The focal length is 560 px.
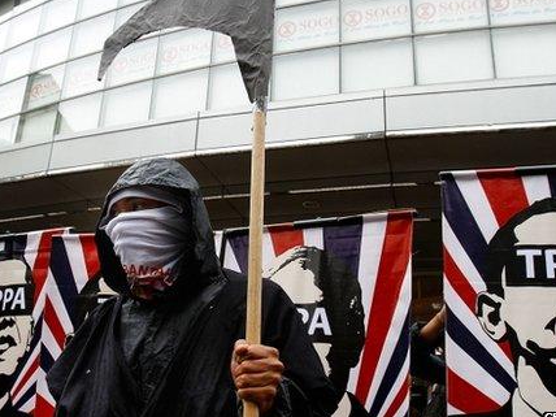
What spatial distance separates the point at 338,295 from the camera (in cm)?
361

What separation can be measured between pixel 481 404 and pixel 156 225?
73.4 inches

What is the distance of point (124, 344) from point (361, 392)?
1949 millimetres

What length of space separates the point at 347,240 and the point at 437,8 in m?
7.53

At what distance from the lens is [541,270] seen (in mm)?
2936

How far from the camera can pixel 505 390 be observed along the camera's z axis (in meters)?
2.84

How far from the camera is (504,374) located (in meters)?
2.86

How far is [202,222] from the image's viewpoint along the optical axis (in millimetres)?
1995

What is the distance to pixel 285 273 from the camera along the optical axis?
3835 mm

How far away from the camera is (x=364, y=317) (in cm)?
351

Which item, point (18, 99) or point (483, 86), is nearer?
point (483, 86)

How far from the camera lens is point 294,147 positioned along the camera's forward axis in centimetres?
880

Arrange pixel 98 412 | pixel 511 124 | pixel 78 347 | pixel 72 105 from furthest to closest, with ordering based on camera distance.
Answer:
pixel 72 105, pixel 511 124, pixel 78 347, pixel 98 412

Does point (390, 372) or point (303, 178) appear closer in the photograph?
point (390, 372)

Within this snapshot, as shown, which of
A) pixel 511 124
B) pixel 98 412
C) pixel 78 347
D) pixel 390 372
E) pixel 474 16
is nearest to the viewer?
pixel 98 412

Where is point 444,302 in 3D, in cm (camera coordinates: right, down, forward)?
(87, 49, 304)

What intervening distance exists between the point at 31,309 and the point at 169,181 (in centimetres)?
305

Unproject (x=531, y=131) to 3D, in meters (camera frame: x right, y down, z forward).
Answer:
(3.52, -1.07, 8.14)

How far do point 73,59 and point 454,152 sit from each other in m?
8.51

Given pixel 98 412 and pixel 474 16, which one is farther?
pixel 474 16

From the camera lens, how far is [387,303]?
350 centimetres

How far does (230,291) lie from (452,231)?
1706 millimetres

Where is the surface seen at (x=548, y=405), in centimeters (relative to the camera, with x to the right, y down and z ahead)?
(126, 92, 275)
